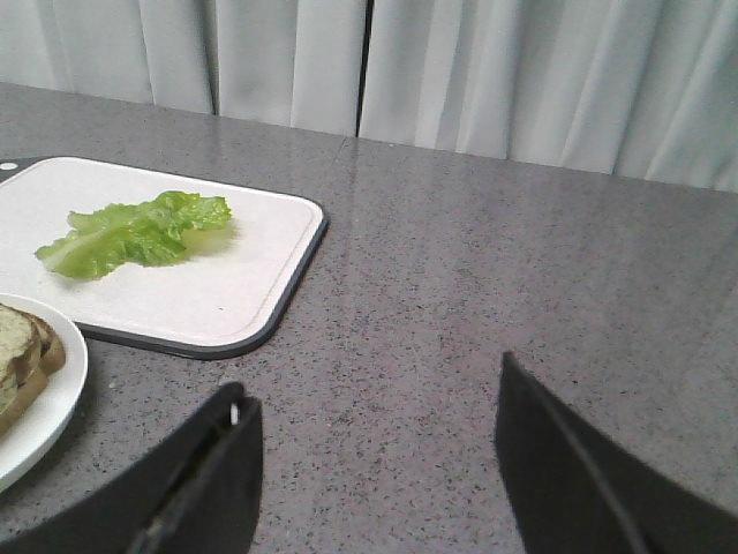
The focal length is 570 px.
Input: The gripper should point straight at the plate at pixel <29, 439>. How far must it move in each in-plane direction?
Output: 18.5 centimetres left, then 12.5 centimetres down
Input: How far does the arm still need to advance before the fingertips are even with the lettuce?
Output: 35.0 centimetres
Input: if the hand moves 30 centimetres straight ahead, does it still fall short of the bread at pixel <31, 351>
Return a boolean.
Output: false
Input: How far to the side of the end effector does the bread at pixel <31, 351> lie?
Output: 19.5 centimetres left
Input: How far do I shift left or right to line up with the lettuce?
Output: 19.0 centimetres left
